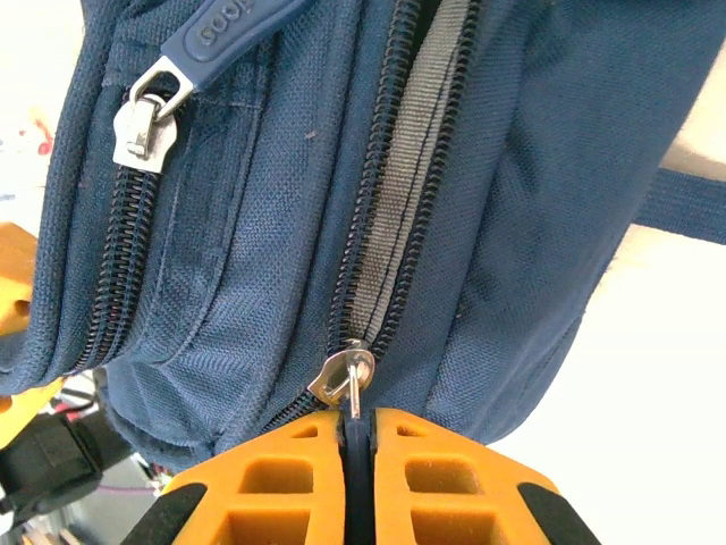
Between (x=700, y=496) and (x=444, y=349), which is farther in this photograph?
(x=700, y=496)

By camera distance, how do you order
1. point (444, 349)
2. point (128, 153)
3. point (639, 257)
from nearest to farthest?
point (128, 153) → point (444, 349) → point (639, 257)

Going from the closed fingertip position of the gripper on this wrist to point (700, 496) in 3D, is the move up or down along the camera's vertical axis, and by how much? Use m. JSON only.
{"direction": "down", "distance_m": 0.072}

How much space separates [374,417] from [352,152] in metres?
0.05

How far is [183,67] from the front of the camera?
8.4 centimetres

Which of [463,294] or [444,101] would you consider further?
[463,294]

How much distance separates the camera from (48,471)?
40.4 centimetres

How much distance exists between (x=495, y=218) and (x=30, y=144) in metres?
0.55

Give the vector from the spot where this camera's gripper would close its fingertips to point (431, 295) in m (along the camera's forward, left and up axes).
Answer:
(0.014, -0.016, 0.028)

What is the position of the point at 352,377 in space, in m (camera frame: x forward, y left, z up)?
(0.093, 0.002, -0.022)

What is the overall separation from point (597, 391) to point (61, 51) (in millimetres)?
537

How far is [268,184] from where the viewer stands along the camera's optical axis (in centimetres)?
9.4

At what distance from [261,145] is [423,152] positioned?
0.03 m

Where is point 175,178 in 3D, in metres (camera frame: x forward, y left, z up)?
(0.095, 0.040, 0.019)

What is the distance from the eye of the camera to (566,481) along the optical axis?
0.24 m

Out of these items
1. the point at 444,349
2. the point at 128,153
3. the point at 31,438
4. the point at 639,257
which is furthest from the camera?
the point at 31,438

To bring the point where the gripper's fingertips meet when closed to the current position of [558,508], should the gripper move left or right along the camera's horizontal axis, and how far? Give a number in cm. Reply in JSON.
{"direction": "right", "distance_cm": 2.5}

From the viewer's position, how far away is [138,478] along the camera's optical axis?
0.57 metres

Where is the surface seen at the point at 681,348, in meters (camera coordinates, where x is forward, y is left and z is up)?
(0.197, -0.143, -0.035)

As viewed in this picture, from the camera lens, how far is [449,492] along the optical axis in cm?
7.2

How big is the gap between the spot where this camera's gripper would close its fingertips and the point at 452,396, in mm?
33

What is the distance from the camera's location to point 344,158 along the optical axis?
3.69 inches

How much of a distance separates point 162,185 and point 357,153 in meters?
0.04

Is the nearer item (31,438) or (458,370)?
(458,370)

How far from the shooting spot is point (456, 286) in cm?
11.1

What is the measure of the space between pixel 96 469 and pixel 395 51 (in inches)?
19.65

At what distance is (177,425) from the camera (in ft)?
0.38
